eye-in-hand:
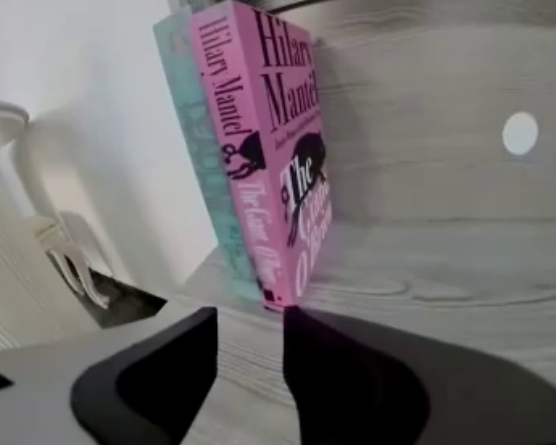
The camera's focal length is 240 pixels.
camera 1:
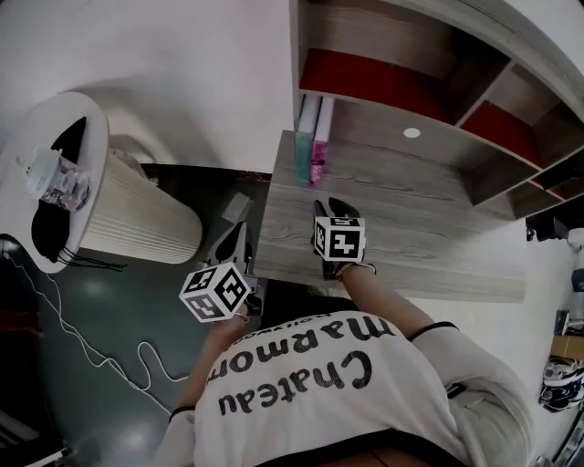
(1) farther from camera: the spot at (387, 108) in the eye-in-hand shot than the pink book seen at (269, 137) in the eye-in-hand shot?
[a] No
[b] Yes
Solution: b
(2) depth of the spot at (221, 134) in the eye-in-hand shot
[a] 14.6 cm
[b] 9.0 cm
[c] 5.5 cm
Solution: a
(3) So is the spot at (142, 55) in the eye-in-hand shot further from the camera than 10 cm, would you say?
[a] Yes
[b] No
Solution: a
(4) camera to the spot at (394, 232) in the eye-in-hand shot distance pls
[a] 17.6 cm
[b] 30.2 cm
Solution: b
